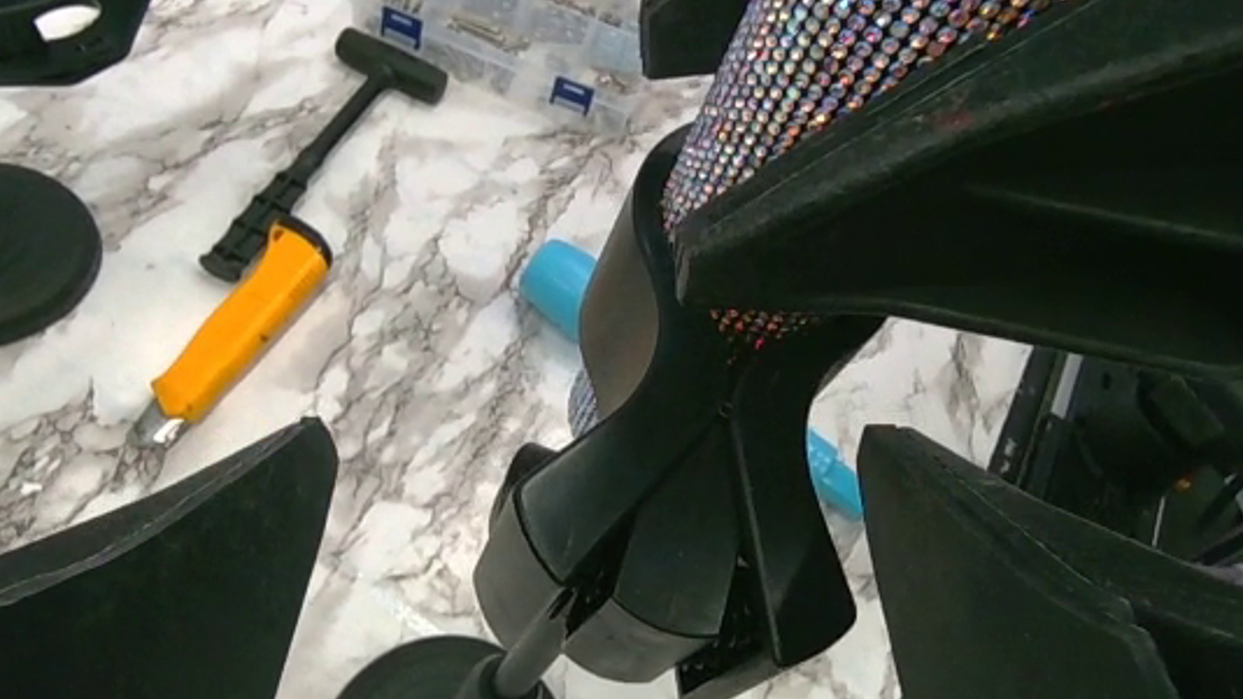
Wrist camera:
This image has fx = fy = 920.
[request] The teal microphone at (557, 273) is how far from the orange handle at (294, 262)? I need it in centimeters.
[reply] Estimated: 13.9 cm.
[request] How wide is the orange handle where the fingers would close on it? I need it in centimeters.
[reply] Best guess: 3.0 cm.
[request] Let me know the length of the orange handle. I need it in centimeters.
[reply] Approximately 12.3 cm.
